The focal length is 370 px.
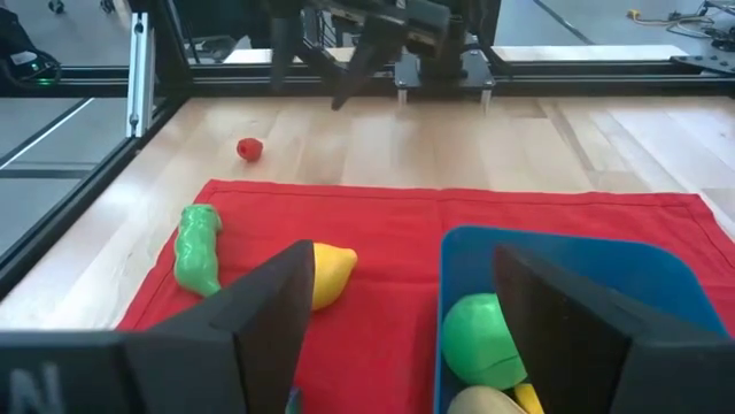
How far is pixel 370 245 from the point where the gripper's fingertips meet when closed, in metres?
0.186

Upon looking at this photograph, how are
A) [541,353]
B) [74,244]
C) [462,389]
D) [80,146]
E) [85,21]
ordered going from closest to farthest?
[541,353], [462,389], [74,244], [80,146], [85,21]

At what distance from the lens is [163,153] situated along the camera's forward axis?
407mm

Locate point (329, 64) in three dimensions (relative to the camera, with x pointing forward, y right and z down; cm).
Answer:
(47.5, -4.8, -17.9)

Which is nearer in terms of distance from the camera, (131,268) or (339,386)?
(339,386)

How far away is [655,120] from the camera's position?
1.408 ft

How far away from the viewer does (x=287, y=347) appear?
90 millimetres

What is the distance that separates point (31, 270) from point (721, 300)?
50.3 centimetres

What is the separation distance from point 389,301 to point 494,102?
0.327 meters

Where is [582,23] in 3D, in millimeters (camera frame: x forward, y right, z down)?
(3157, 1863, -1557)

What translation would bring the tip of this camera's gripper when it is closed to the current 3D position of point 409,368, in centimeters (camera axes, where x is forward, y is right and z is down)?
(11.2, 1.5, 7.9)

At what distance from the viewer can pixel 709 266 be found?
0.267m

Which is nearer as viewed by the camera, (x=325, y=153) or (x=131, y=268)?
(x=131, y=268)

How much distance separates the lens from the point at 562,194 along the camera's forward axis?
333mm

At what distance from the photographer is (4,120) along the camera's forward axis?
2.168 metres

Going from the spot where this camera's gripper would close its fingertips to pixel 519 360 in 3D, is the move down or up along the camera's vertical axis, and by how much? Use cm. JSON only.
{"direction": "down", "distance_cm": 5.9}

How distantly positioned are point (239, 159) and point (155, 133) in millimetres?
135

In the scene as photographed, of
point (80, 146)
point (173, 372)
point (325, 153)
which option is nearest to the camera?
point (173, 372)

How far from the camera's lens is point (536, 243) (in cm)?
21.4

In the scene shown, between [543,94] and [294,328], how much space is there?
491 mm

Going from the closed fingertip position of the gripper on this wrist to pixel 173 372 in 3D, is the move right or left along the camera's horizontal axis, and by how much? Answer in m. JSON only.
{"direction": "left", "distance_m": 0.035}

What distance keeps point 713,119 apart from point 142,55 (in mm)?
673

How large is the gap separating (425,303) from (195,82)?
1.419 feet

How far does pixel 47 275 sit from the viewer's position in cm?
28.3

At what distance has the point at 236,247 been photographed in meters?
0.296

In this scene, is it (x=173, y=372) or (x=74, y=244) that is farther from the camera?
(x=74, y=244)

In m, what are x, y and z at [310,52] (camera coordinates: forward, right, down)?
(0.464, -0.070, -0.191)
